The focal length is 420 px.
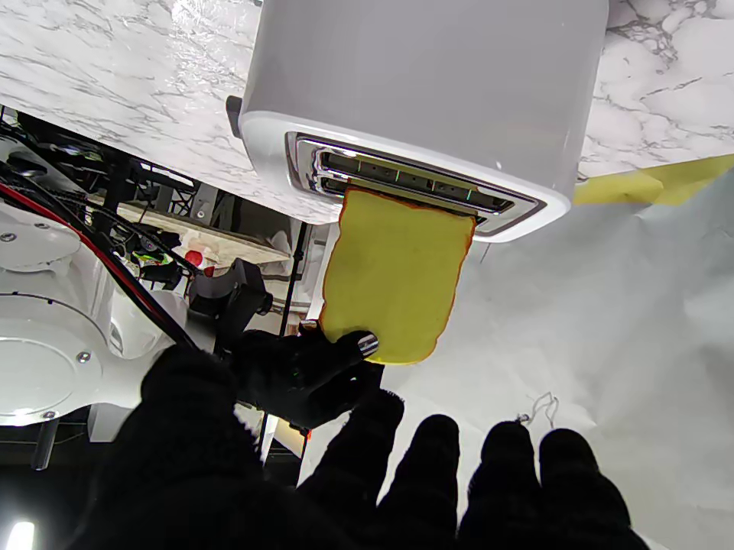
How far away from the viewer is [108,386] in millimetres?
251

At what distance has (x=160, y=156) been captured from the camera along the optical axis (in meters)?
0.868

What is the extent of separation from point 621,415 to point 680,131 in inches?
20.05

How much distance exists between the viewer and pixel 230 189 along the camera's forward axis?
38.44 inches

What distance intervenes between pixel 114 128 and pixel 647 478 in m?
1.071

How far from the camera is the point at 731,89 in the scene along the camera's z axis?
0.342 m

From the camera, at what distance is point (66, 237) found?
244mm

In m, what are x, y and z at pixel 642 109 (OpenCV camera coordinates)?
(0.272, -0.163, 0.395)

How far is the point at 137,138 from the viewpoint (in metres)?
0.798

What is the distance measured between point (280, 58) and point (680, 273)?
777 millimetres

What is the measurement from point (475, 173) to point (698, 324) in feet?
2.202

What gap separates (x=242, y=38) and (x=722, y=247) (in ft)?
2.607

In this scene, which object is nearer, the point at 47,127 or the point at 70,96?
the point at 70,96

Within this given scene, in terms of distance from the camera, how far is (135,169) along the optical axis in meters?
1.378

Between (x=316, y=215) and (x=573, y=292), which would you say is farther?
(x=316, y=215)

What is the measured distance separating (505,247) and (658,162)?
0.425m

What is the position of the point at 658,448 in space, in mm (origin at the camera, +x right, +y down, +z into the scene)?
(474, 282, 628)

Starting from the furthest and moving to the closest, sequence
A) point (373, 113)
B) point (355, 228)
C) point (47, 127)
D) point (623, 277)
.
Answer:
point (47, 127) > point (623, 277) > point (355, 228) > point (373, 113)

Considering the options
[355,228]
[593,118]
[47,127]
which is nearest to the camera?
[355,228]

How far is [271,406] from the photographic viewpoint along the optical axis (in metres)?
0.325

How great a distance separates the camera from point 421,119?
235mm

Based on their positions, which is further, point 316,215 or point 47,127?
point 47,127

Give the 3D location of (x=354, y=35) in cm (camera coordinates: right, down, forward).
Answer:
(-0.6, -13.0, 23.4)
